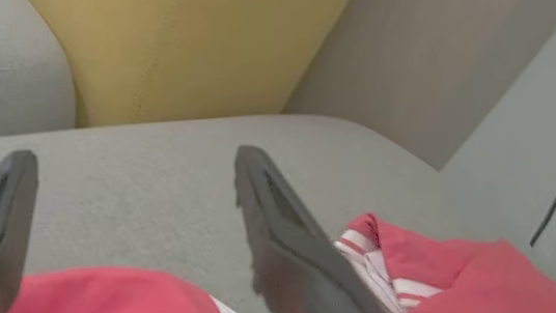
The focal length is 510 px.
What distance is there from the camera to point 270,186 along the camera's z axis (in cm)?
9.7

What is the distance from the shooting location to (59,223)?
0.27 m

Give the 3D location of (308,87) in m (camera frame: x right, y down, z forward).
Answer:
(0.042, -0.102, 0.778)

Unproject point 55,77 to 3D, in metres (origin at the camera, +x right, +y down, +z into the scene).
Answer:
(-0.233, -0.084, 0.504)

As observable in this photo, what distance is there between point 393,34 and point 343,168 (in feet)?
0.87

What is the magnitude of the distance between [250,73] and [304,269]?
55.6 cm

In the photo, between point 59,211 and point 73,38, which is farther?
point 73,38

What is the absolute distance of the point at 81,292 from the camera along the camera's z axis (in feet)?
0.52

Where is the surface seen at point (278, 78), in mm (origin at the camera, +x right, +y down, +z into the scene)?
(0, -102, 679)

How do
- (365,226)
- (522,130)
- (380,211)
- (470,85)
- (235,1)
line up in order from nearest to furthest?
(365,226), (380,211), (235,1), (470,85), (522,130)

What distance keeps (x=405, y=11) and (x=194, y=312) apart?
59.2 centimetres

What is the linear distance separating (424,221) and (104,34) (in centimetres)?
36.6

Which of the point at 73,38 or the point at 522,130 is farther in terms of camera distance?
the point at 522,130

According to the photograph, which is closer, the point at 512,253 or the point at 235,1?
the point at 512,253

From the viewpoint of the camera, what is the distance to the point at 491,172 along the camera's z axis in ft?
3.00

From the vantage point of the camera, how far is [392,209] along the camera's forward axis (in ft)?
1.54

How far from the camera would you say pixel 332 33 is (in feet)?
2.43

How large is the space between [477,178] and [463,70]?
0.31 m

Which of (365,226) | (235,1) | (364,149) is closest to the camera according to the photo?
(365,226)

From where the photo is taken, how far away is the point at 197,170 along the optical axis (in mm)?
385

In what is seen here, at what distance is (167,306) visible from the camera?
6.59 inches

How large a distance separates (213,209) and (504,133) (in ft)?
2.20

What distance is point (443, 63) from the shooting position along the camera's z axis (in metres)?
0.67
